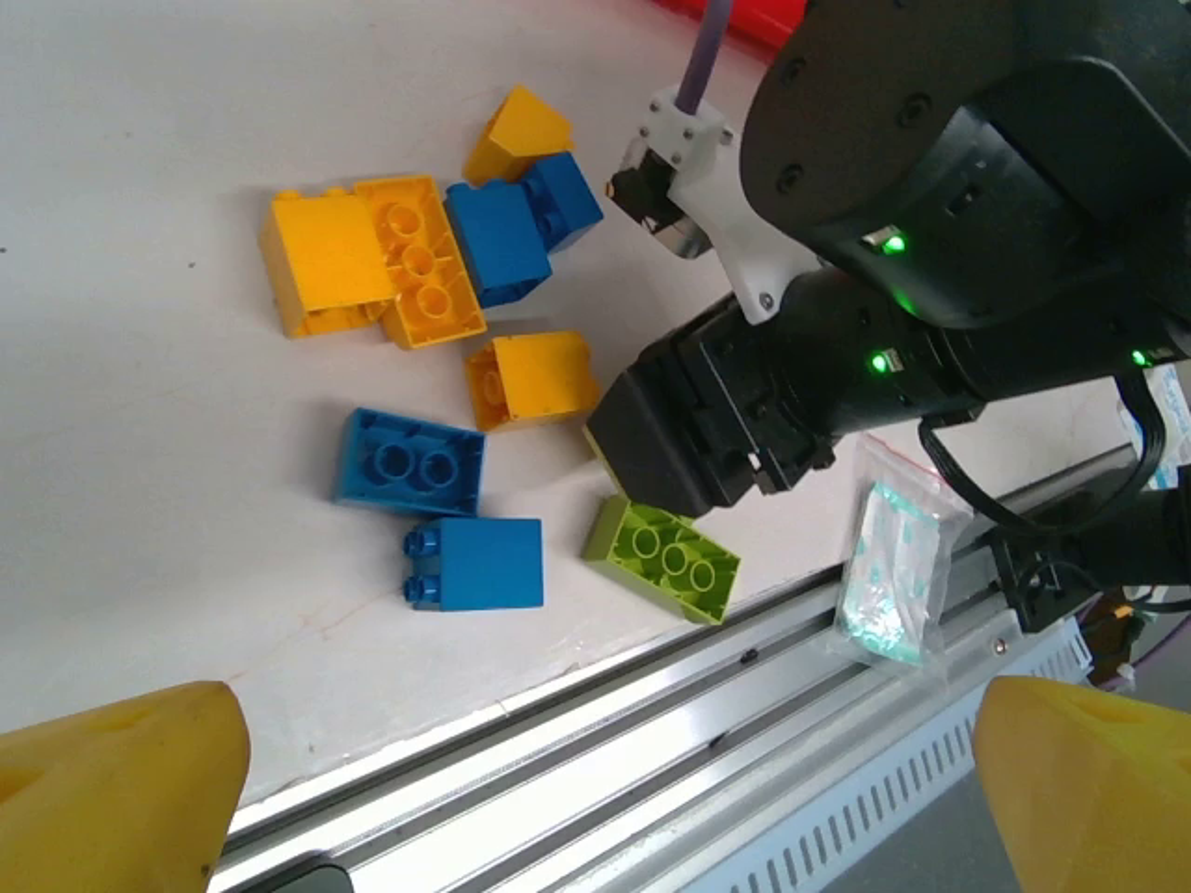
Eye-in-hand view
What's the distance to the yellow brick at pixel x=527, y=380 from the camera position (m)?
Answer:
0.275m
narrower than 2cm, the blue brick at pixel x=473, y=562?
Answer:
no
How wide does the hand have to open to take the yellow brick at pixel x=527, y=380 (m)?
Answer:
0.034m
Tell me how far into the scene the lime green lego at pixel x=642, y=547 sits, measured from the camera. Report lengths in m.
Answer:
0.308m
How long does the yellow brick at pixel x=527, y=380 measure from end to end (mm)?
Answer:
47mm
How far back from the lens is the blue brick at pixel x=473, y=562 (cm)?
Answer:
25.1cm
